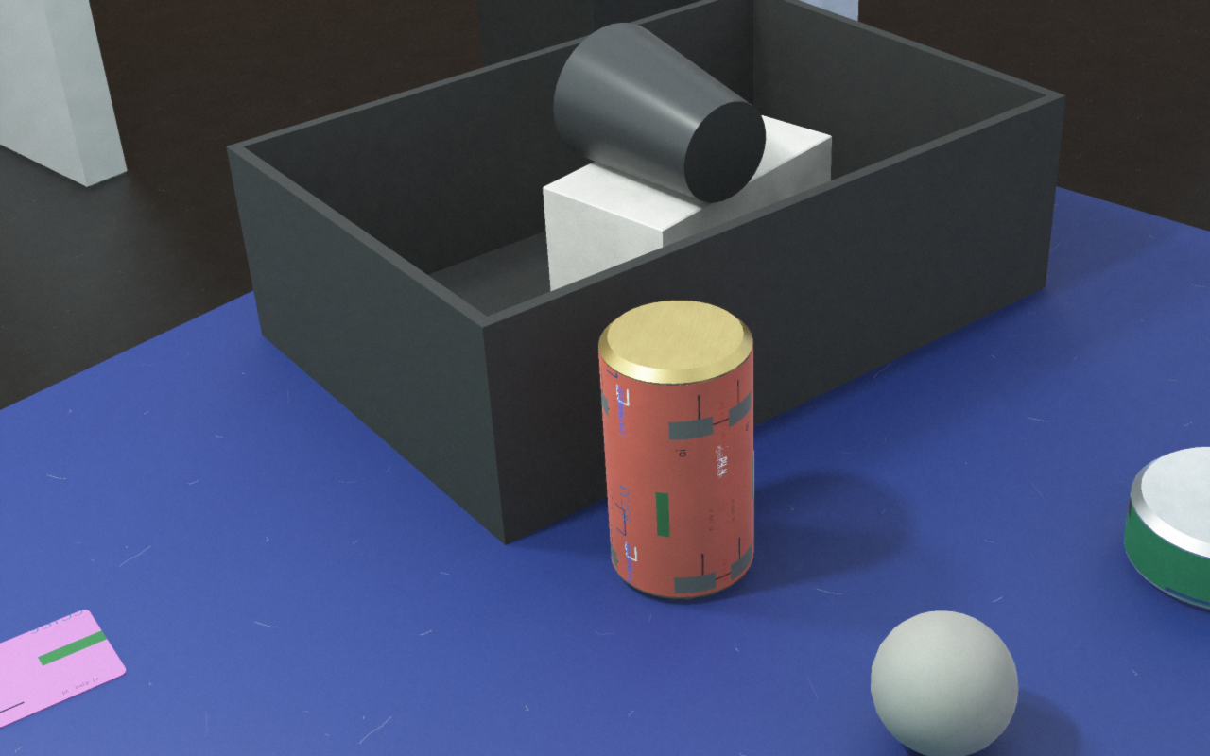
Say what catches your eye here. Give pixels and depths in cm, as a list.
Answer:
- cup [656, 115]: 86.1 cm

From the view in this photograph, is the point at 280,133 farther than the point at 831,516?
Yes

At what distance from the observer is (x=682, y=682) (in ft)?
2.255

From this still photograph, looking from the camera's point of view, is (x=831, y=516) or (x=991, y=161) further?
(x=991, y=161)

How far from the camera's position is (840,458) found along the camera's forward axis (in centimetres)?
81.9

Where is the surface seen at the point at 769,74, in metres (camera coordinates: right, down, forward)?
(0.110, -0.202, 1.082)

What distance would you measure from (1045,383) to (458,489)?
0.320m

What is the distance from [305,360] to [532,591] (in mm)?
238

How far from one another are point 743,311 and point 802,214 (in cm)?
5.6

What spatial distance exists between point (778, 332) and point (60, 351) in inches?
62.66

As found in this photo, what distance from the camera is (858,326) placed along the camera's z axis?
0.866 meters

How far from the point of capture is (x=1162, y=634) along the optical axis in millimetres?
698

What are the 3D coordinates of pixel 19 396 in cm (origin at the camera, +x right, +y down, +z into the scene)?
(-75.5, 2.4, 209.8)

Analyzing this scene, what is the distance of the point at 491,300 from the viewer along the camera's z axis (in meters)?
0.969

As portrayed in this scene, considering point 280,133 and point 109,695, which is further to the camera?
point 280,133

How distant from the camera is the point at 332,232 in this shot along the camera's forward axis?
2.660 feet

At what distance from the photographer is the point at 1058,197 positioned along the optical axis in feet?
3.458

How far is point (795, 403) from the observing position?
860 mm
